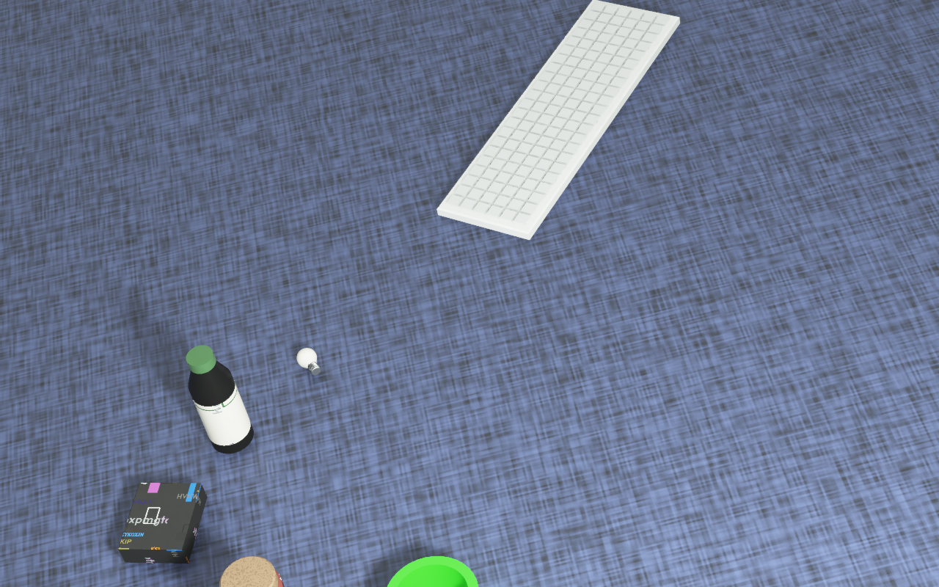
Could a parallel gripper set to 0.02 meters close around the bottle? Return JSON.
Answer:
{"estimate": false}
How wide is the box where the fingers would close on it? Measure in meters. Return JSON.
Answer:
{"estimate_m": 0.08}
Tell me the distance from the camera to the box. Measure in meters. Return JSON.
Answer:
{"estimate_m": 1.99}
